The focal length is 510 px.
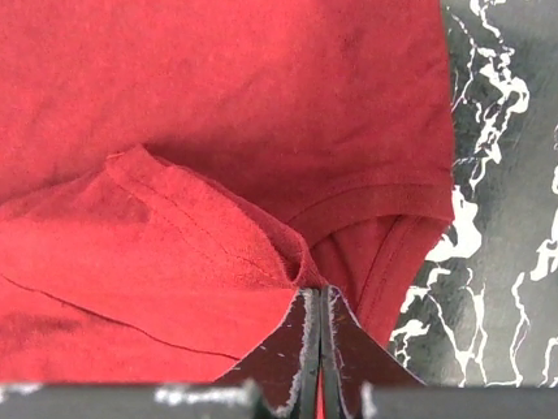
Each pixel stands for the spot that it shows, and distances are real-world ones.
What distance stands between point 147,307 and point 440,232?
0.164m

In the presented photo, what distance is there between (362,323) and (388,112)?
0.177 m

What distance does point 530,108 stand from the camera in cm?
26.1

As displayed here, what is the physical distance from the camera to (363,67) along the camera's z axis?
266 millimetres

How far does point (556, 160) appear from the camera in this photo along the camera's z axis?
26.3 cm

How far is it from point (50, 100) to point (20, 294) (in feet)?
0.361

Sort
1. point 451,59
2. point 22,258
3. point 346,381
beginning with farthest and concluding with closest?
point 22,258 > point 451,59 > point 346,381

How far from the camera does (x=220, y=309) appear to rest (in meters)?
0.264

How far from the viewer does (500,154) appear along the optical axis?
266 millimetres

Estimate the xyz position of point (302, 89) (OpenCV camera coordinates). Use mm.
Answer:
(13, -63, 272)

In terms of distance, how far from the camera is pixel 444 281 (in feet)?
0.916

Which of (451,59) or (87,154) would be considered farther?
(87,154)

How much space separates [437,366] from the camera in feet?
0.940

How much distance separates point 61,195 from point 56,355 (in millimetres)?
94

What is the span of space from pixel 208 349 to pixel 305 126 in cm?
13.5

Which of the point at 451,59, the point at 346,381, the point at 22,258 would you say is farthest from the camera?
the point at 22,258

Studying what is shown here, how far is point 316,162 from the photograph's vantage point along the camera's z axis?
27.5cm

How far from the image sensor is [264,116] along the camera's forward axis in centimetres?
27.6

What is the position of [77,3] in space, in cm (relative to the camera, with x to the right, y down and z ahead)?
(-10.5, -10.8, 28.1)

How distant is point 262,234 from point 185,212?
4.7cm

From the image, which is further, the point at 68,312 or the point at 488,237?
the point at 68,312

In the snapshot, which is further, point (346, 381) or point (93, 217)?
point (93, 217)

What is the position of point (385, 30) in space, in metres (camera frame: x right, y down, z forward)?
(0.055, -0.092, 0.263)
